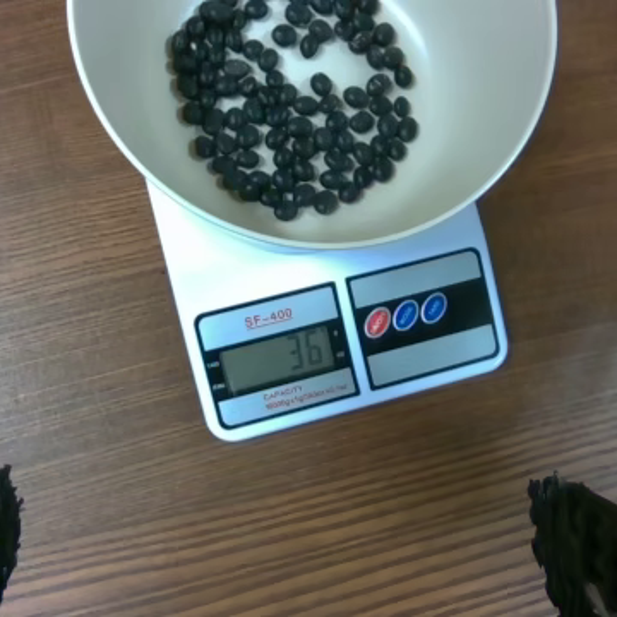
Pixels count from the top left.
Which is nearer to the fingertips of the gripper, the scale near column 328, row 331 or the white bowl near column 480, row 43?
the scale

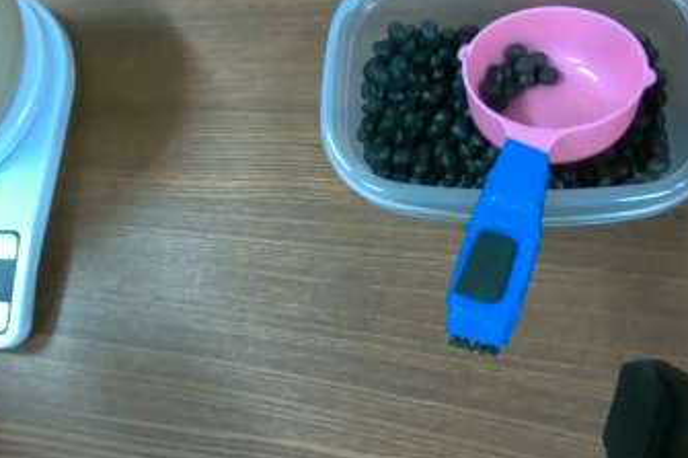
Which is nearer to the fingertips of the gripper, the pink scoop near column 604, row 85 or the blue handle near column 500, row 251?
the blue handle

